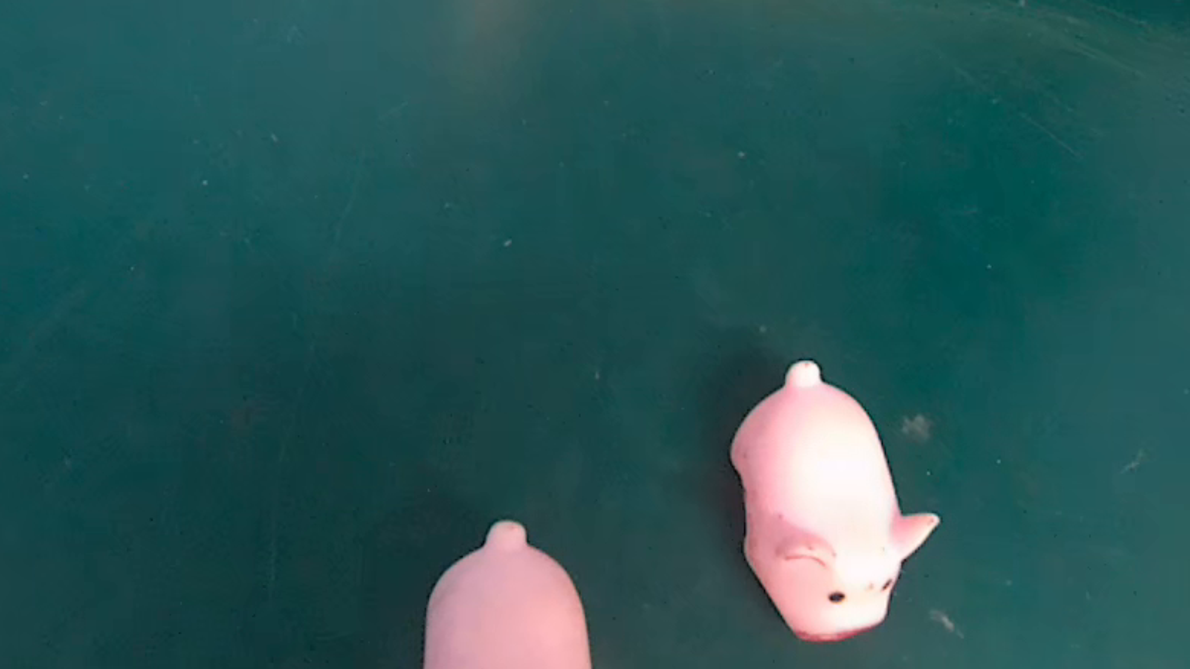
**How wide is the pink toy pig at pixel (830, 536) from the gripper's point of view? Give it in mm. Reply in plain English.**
Roughly 33mm.

